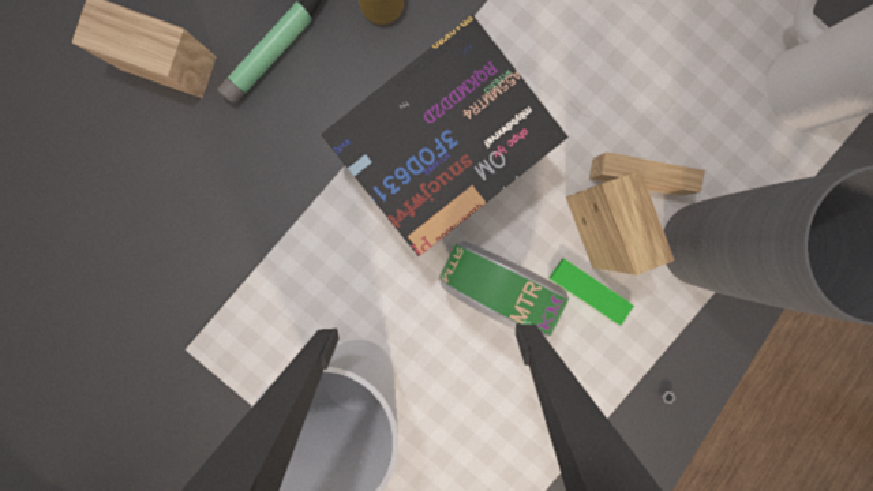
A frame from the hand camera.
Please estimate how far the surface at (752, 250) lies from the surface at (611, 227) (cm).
7.4
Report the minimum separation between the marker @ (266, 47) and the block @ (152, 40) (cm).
1.7
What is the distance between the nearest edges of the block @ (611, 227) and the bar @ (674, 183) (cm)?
0.4
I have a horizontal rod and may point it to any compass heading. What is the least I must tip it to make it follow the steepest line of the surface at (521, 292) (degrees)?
1
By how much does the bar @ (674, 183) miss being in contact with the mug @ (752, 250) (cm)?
0.7
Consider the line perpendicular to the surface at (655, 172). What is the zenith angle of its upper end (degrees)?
0
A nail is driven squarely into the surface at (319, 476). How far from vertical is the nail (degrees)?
82
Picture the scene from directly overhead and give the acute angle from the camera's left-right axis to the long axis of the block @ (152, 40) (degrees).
19
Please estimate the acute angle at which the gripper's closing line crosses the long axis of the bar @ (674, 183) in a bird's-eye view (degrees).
12
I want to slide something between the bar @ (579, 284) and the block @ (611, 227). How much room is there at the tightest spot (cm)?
0.7
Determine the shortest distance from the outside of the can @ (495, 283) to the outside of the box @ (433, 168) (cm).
0.9
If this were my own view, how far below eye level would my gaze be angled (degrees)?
89
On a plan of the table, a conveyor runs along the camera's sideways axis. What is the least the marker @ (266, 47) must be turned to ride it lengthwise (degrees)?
48
